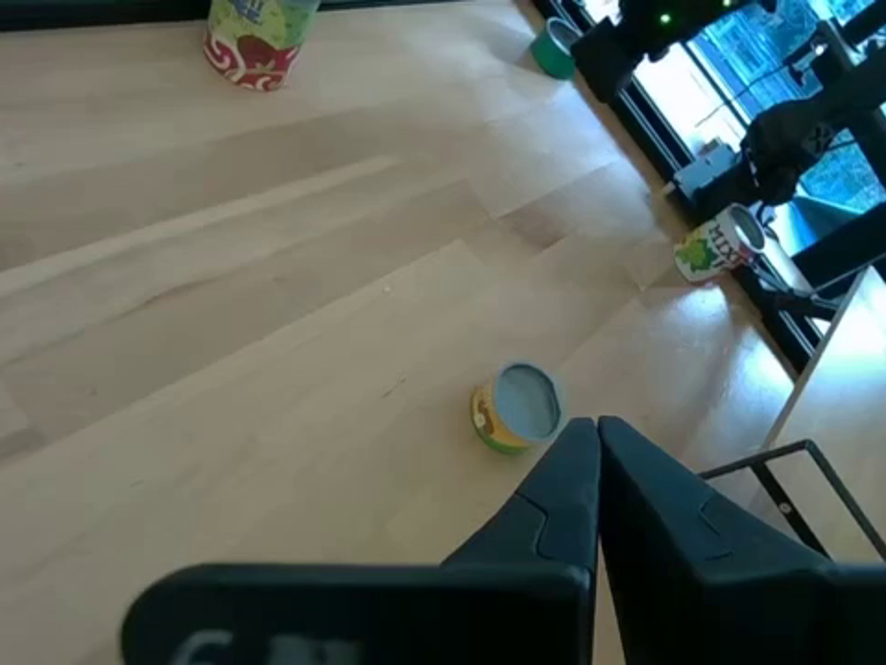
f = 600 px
remaining end effector advance to the can at <255, 34>:
363 mm
the can at <255, 34> offset left or right of the jaws:
Left 205 mm
fingers-to-can at <255, 34> vertical offset, tool frame:
Up 115 mm
